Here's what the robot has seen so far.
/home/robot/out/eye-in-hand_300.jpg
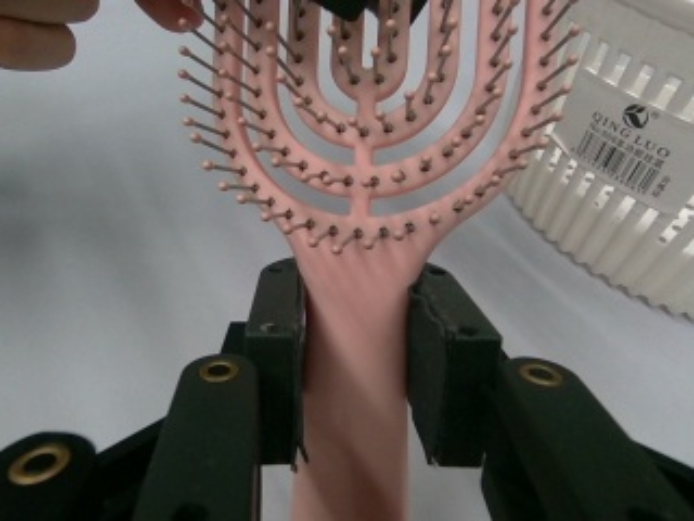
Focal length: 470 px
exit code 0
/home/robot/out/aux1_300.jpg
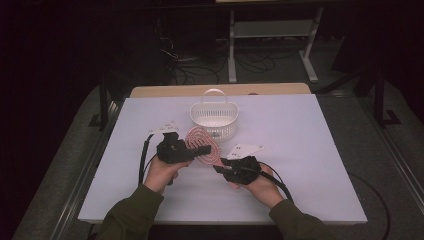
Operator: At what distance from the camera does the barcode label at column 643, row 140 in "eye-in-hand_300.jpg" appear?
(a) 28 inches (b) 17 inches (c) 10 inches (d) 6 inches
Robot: d
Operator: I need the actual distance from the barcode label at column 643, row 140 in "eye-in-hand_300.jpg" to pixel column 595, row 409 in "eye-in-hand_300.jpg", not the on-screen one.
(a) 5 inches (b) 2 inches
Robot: a
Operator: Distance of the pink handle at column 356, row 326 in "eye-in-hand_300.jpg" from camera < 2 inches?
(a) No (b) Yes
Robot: a
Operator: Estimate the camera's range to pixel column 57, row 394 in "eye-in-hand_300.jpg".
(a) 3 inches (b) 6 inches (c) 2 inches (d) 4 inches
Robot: b
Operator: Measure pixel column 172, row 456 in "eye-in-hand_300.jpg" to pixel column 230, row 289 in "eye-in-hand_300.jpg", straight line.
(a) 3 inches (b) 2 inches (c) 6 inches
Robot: c
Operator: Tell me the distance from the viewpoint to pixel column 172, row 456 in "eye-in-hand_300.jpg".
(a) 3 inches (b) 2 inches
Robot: b
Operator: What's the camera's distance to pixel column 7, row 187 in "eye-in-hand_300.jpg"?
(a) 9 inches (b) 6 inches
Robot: a
